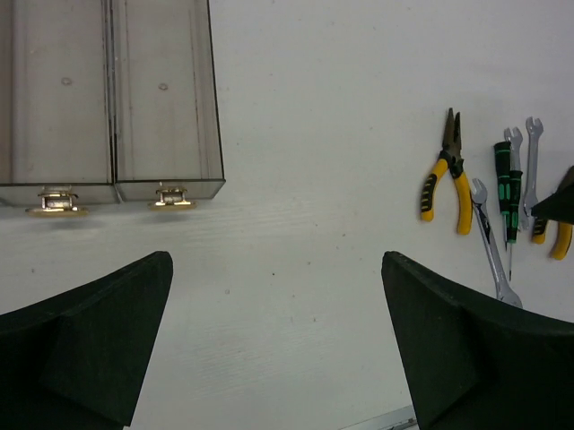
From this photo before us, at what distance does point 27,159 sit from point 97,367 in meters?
0.261

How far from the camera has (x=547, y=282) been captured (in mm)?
466

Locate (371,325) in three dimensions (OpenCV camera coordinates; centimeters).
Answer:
(8.6, 11.0, 36.4)

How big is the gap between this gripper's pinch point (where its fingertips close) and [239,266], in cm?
18.3

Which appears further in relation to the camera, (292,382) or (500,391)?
(292,382)

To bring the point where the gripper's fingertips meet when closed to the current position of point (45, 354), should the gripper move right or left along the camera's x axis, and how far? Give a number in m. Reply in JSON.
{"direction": "left", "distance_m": 0.046}

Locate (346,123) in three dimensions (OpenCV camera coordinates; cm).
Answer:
(6.4, -10.9, 39.3)

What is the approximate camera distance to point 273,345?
0.326 metres

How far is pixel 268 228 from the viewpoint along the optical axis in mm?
342

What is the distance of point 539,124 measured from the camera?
0.511 meters

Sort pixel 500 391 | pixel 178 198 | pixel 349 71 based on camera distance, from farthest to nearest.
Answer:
1. pixel 349 71
2. pixel 178 198
3. pixel 500 391

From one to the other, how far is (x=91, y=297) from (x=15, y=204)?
239 millimetres

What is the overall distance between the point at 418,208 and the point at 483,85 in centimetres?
22.5

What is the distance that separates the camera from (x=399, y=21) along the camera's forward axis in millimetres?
448

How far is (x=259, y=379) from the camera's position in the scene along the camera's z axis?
12.47 inches

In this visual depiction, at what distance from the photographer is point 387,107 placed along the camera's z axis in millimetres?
418

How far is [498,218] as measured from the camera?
0.452 meters

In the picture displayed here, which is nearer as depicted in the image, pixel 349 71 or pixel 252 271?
pixel 252 271

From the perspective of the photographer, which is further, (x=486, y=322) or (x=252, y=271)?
(x=252, y=271)

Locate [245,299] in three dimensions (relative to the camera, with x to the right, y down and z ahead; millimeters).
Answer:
(-41, 74, 323)

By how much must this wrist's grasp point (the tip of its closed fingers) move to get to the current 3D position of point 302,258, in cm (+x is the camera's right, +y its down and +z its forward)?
(1.9, 2.2, 20.0)

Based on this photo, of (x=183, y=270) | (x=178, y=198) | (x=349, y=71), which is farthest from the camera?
(x=349, y=71)

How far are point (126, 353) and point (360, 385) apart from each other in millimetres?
297

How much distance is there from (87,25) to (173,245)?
0.214 m

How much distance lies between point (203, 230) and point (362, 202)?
6.84 inches

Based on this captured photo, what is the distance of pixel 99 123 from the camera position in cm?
30.3

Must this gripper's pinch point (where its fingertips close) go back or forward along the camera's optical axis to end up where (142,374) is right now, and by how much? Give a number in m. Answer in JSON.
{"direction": "back", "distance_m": 0.029}
